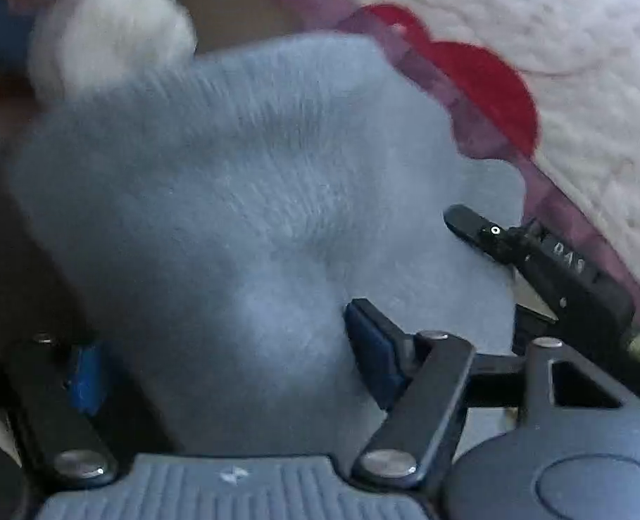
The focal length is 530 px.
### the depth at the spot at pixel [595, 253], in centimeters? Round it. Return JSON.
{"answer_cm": 46}

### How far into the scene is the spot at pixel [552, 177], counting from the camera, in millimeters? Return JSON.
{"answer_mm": 462}

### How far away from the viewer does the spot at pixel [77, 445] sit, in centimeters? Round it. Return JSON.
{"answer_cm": 6}

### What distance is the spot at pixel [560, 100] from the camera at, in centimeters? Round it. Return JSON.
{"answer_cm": 44}

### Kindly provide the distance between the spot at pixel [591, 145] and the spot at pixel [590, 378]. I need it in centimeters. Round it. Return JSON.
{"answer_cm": 43}

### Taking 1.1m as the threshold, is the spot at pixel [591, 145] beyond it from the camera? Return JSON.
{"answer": false}

